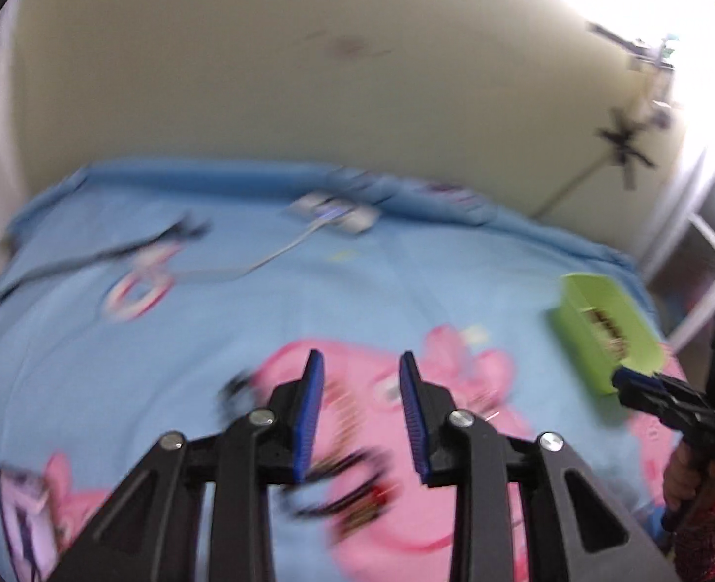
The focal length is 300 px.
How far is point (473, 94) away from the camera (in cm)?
31.0

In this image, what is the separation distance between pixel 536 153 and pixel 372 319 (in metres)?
0.366

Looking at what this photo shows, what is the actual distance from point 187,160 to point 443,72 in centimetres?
33.9

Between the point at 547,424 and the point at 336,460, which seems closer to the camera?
the point at 336,460

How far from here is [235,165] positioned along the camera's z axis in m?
0.336

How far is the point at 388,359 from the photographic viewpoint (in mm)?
241

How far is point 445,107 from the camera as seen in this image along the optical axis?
0.323 metres

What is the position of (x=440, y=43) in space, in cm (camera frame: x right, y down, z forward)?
(9.7, -29.1, 26.0)

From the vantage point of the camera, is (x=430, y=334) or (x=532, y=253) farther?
(x=532, y=253)

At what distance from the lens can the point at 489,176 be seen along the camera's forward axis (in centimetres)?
40.0

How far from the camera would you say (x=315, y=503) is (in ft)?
0.499

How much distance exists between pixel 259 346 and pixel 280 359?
0.020 meters

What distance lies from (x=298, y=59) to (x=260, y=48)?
4.8 cm

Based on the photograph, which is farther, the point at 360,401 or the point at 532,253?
the point at 532,253

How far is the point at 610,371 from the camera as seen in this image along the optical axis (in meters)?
0.231

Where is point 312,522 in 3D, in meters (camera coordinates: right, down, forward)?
(-0.027, 0.139, 0.143)

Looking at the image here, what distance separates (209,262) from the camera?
0.883ft

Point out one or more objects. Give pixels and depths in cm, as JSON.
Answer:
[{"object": "white charger", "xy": [336, 211], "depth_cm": 36.1}]
